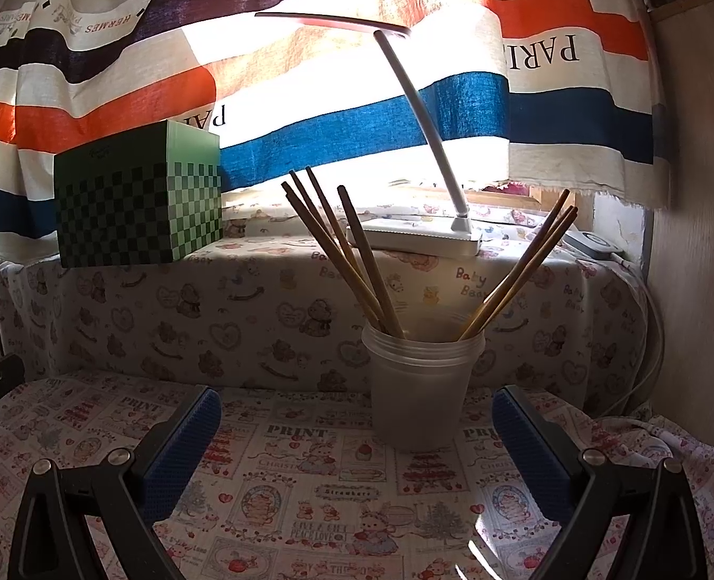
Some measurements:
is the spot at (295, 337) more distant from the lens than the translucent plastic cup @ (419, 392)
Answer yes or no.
yes
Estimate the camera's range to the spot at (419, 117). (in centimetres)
27.9 centimetres
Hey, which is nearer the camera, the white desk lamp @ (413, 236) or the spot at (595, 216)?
the white desk lamp @ (413, 236)
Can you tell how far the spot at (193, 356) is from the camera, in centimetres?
31.4 centimetres
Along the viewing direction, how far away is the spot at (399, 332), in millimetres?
226 millimetres
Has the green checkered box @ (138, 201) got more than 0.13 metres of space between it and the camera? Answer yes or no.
yes
